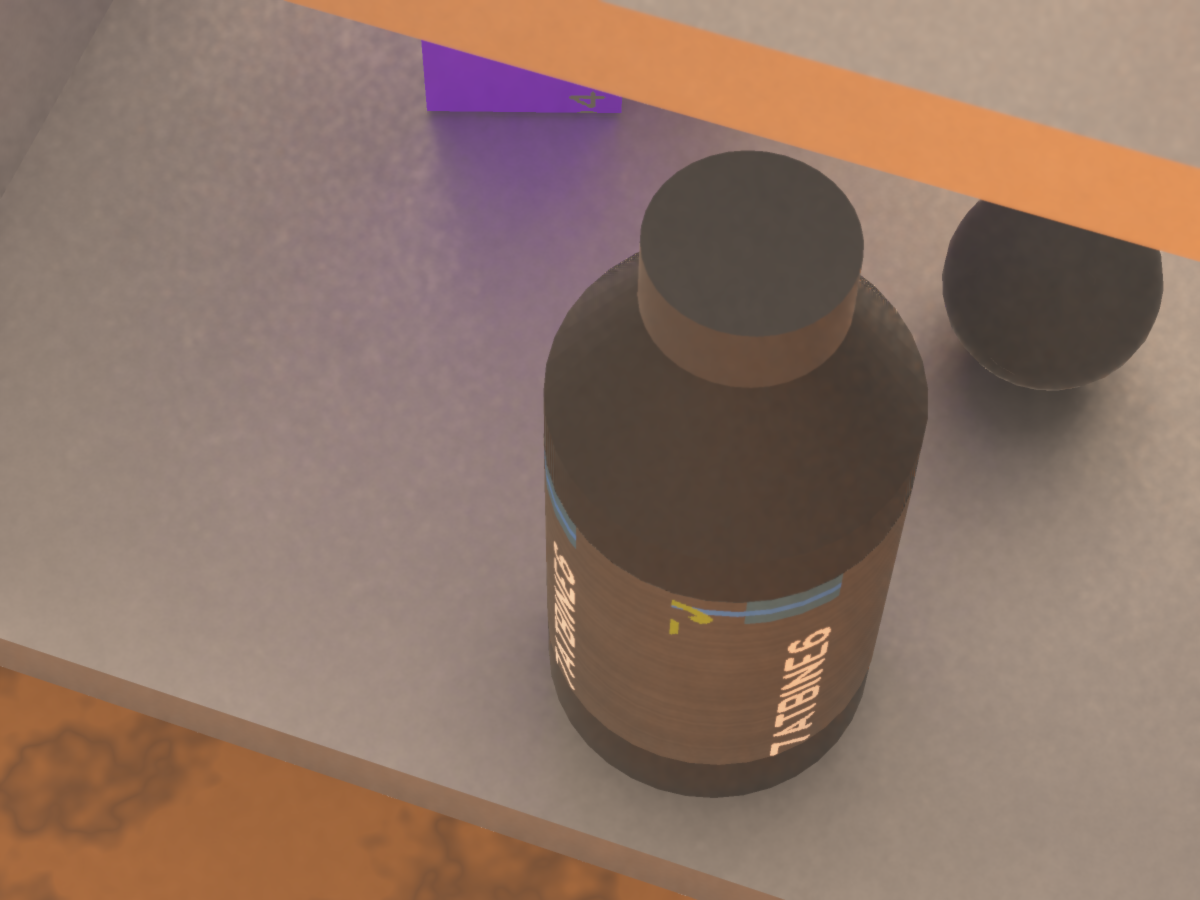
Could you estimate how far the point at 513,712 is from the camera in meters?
0.448

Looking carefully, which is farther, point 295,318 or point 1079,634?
point 295,318

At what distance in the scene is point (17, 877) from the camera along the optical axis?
1.468ft

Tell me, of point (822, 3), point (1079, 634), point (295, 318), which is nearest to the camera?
point (822, 3)

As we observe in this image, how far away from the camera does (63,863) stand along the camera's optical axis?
449mm

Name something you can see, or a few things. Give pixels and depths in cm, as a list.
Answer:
- ball (1047, 297): 45.1 cm

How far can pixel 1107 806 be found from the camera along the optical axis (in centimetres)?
44.1

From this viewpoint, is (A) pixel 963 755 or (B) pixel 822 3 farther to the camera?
(A) pixel 963 755

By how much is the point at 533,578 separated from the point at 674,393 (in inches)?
4.50

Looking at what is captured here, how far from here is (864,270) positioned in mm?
494

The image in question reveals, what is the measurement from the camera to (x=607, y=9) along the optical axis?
24.7 centimetres

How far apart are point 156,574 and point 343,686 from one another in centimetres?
4.1

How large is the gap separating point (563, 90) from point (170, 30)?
0.272 ft

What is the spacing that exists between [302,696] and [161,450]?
0.187ft

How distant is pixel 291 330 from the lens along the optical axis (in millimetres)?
487

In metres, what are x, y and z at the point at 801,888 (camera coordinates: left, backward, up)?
(-0.034, -0.433, -0.074)

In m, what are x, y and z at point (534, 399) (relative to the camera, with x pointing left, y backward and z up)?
(0.012, -0.480, 0.009)

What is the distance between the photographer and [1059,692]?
0.451m
